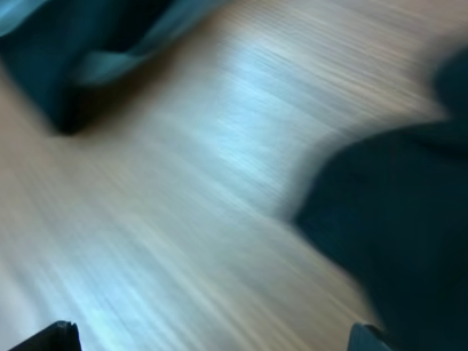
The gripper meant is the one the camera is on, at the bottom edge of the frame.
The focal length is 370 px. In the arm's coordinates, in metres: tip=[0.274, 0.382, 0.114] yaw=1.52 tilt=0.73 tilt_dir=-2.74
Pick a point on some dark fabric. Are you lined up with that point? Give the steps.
Dark fabric: at (442, 210)
Going straight down, the gripper lands at: (296, 312)
Gap right in the picture ≈ 0.077 m
Gap up in the picture ≈ 0.053 m
Picture right, in the arm's axes = (cos(yaw), sin(yaw)) = (cos(1.52), sin(1.52)) = (0.051, 0.999)
Picture up, in the arm's axes = (-sin(yaw), cos(yaw)) = (-0.999, 0.051)
Move = gap right · picture right + gap up · picture up = 0.077 · (0.051, 0.999) + 0.053 · (-0.999, 0.051) = (-0.049, 0.080) m
New position = tip + move = (0.274, 0.382) + (-0.049, 0.080) = (0.225, 0.462) m
Length of the move = √((-0.049)² + 0.080²) = 0.094 m
Lined up (within 0.02 m)? 0.094 ≥ 0.02, so no
